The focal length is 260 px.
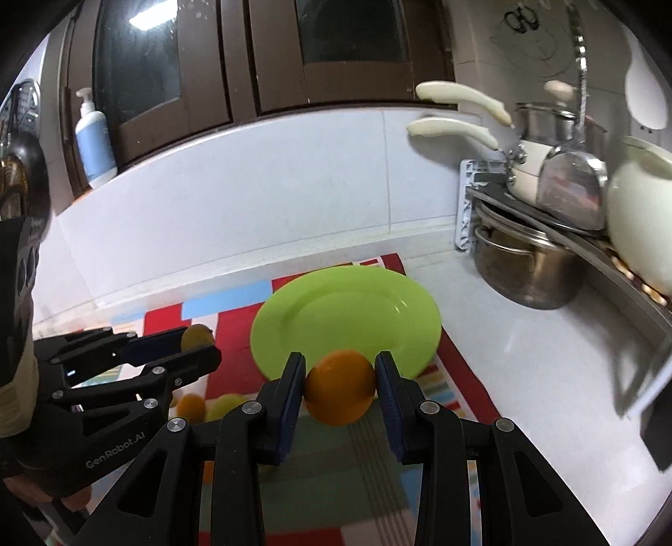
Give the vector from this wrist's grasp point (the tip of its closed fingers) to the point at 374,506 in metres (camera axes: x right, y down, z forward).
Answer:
(0.026, 0.130, 0.016)

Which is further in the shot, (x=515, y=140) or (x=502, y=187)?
(x=502, y=187)

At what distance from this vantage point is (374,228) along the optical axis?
40.6 centimetres

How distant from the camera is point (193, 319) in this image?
1.151ft

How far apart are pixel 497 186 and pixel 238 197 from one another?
0.39m

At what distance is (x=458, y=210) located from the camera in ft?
1.37

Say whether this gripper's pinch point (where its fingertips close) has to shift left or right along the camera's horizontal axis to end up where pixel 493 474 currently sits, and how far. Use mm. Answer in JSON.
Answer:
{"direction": "right", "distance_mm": 40}

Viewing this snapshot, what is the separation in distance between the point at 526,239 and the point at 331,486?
0.33 meters

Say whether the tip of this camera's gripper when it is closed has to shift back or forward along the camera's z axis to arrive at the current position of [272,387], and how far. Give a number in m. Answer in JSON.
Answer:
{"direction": "back", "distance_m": 0.040}

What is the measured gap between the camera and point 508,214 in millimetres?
280

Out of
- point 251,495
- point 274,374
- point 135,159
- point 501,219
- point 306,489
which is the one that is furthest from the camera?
point 135,159

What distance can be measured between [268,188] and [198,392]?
279 millimetres

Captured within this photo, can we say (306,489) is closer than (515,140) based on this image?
Yes

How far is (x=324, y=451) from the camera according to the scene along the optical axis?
190 mm

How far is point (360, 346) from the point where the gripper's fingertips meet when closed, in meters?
0.15

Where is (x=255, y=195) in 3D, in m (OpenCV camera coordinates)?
(-0.119, -0.131, 0.334)

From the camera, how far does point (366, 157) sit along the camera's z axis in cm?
33.8

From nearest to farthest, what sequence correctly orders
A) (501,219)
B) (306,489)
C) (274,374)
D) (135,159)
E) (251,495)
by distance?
(251,495)
(306,489)
(274,374)
(501,219)
(135,159)

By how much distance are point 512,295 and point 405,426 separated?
0.33 metres

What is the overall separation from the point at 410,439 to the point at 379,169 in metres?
0.36

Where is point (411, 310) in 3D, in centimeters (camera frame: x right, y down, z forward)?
(8.6, 2.6, 30.2)

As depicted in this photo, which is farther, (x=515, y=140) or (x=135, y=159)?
(x=135, y=159)

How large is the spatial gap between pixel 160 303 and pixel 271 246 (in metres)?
0.22

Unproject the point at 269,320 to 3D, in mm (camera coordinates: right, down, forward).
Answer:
(-88, 39, 313)

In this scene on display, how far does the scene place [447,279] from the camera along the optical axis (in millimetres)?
373

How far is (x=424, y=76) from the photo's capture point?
32.3 cm

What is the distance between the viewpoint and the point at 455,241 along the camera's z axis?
1.414 ft
